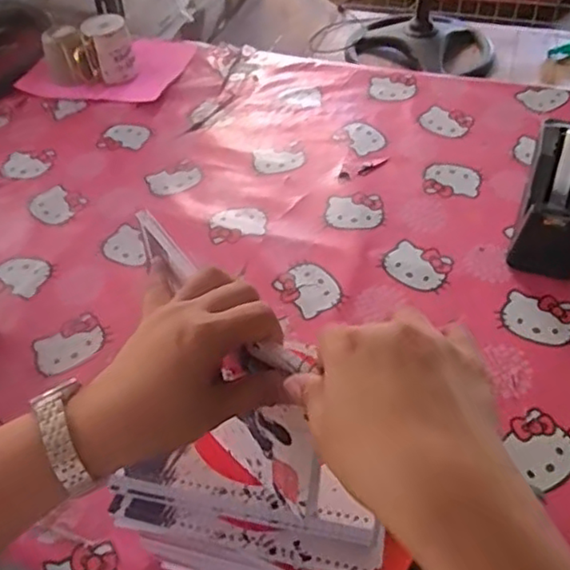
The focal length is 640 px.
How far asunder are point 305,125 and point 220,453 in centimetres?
66.4

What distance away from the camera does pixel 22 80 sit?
1098mm

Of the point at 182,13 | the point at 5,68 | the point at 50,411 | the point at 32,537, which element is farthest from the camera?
the point at 182,13

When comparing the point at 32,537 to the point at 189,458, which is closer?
the point at 189,458

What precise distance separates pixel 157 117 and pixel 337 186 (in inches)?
13.34

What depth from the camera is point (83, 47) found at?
3.513 ft

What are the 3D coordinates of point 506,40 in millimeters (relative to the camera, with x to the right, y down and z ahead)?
(629, -695, 1803)

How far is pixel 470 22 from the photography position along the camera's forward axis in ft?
6.172

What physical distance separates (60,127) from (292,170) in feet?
1.309

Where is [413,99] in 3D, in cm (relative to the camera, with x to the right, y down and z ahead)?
(20.8, -30.0, 102.8)

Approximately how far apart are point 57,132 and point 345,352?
87.7cm

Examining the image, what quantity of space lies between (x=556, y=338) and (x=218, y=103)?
64.8 centimetres

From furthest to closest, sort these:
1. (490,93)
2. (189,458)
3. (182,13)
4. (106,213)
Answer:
(182,13) → (490,93) → (106,213) → (189,458)

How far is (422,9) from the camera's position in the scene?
1695mm

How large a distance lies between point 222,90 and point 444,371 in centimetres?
89.6

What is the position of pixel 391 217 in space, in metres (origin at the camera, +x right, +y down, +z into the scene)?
(0.142, -0.090, 0.850)

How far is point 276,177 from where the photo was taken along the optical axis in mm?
924

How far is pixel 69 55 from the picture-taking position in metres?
1.082

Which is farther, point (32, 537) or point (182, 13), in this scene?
point (182, 13)

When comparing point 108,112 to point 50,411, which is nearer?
point 50,411

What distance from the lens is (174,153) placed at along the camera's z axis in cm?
96.6

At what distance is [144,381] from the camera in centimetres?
34.2

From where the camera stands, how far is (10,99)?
42.42 inches
